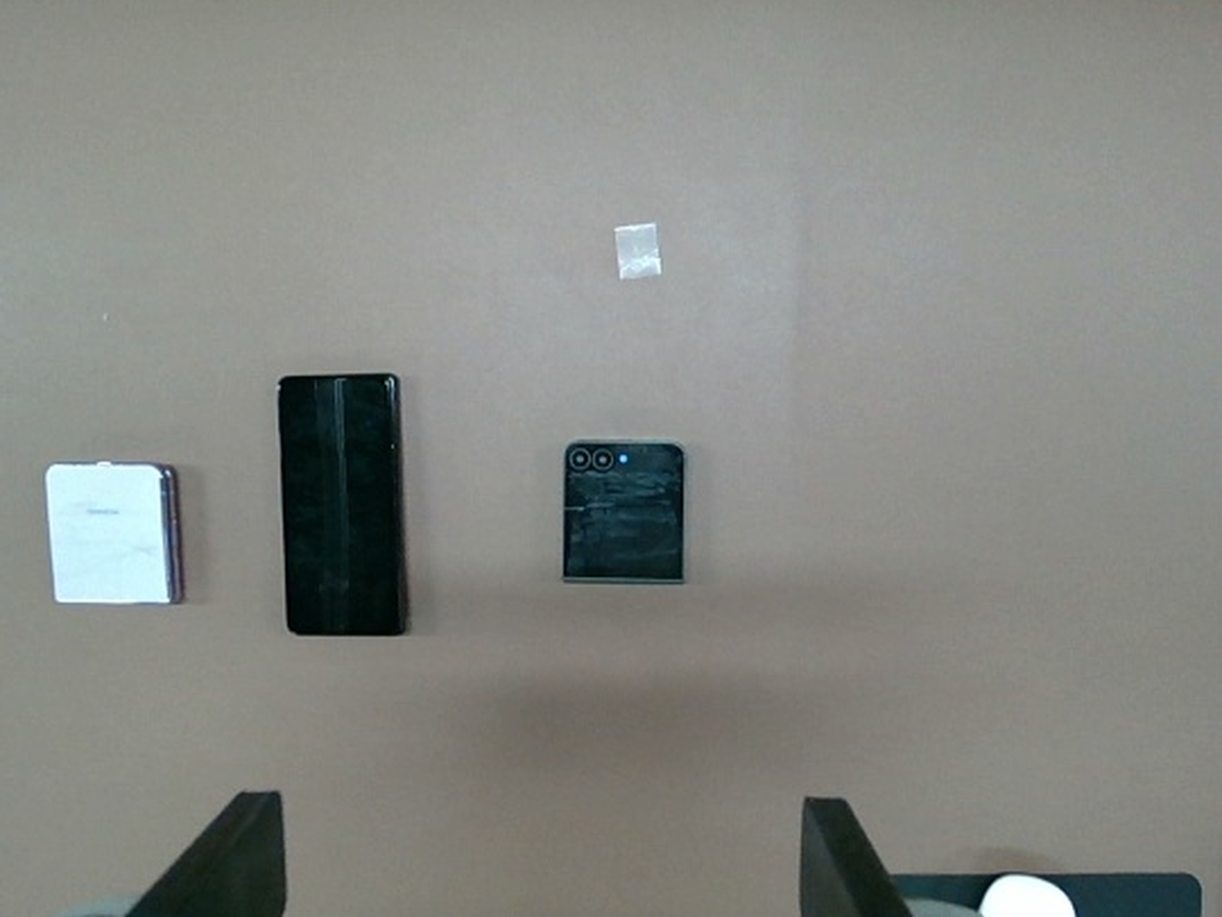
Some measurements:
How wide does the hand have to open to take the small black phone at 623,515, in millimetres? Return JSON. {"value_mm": 71}
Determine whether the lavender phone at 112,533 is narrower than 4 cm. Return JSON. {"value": false}
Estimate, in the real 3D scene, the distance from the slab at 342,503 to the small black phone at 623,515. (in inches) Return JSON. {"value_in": 6.6}
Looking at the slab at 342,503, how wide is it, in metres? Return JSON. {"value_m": 0.073}
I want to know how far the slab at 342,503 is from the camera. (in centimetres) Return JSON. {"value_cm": 52.4}
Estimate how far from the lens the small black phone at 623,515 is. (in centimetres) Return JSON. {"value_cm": 51.9}
